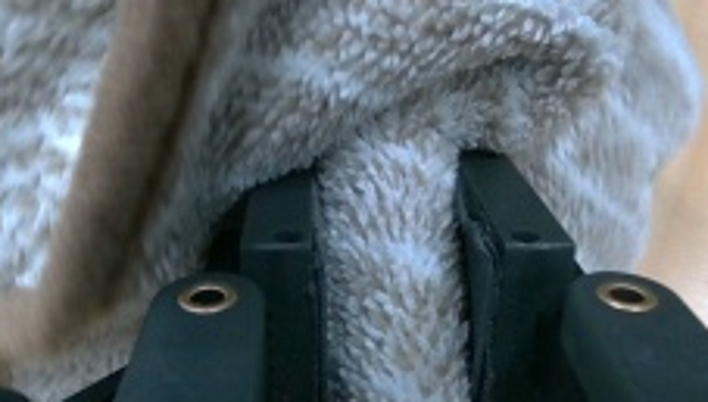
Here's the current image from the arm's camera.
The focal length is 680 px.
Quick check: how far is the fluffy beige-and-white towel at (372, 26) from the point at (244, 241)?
Approximately 3.4 cm
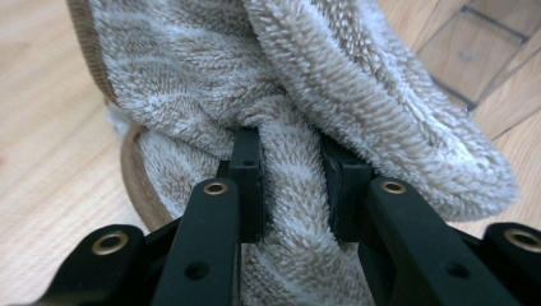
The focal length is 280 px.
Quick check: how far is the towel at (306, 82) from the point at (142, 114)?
Approximately 6.0 cm
